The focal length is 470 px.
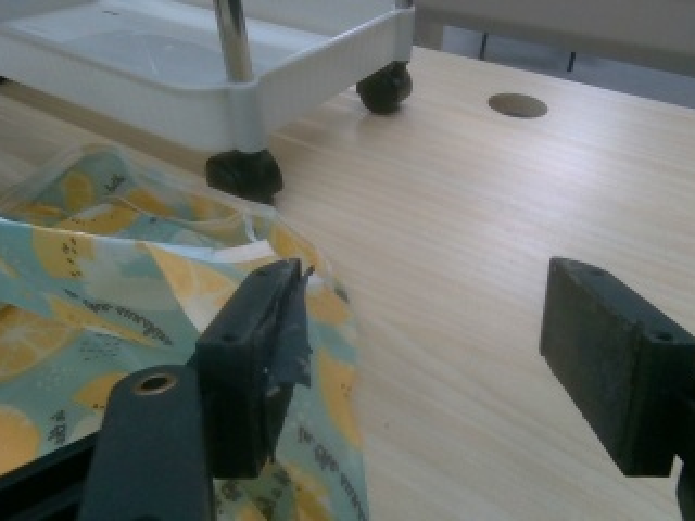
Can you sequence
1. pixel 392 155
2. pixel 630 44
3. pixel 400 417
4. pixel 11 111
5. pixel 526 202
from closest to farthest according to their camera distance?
pixel 400 417
pixel 526 202
pixel 392 155
pixel 11 111
pixel 630 44

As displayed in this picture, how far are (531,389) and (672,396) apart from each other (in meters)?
0.135

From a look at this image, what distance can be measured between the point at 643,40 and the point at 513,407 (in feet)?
4.988

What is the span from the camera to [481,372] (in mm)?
196

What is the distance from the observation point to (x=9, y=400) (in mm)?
187

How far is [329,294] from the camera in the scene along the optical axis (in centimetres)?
20.4

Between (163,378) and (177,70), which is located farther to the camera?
(177,70)

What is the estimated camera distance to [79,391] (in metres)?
0.188

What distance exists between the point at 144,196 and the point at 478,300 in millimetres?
186

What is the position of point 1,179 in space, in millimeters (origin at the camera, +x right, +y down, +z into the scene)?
(-216, -51, 310)

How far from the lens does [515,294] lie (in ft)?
0.750

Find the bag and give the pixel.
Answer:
(55,315)

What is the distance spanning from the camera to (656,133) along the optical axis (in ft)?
1.162

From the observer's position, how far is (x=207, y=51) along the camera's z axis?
0.371 meters

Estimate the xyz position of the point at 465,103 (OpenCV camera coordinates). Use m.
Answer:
(0.100, -0.133, 0.391)

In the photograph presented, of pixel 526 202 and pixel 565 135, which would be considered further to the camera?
pixel 565 135

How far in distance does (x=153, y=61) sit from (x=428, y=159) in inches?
8.51

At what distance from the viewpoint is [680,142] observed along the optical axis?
34.2 cm
